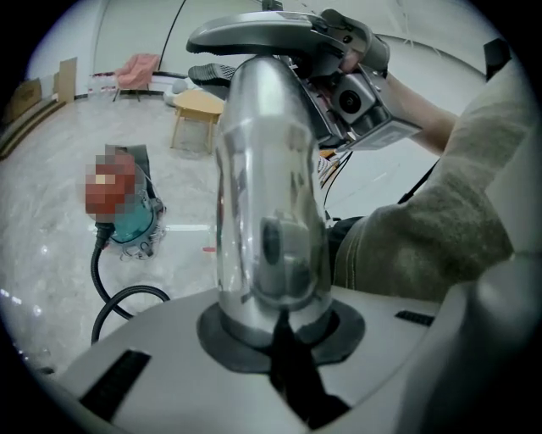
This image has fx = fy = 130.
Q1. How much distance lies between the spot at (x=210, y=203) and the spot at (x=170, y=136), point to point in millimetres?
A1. Roughly 1099 millimeters

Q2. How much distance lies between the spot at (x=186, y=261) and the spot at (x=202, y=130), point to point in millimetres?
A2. Roughly 1758 millimeters

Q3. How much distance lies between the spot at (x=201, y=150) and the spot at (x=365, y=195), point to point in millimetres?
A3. Roughly 1869 millimeters

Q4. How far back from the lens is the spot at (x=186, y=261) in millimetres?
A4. Roughly 655 millimeters

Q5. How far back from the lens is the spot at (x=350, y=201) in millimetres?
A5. Roughly 1339 millimeters

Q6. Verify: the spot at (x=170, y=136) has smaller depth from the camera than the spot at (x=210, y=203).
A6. Nope

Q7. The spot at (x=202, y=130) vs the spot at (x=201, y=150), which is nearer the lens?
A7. The spot at (x=201, y=150)

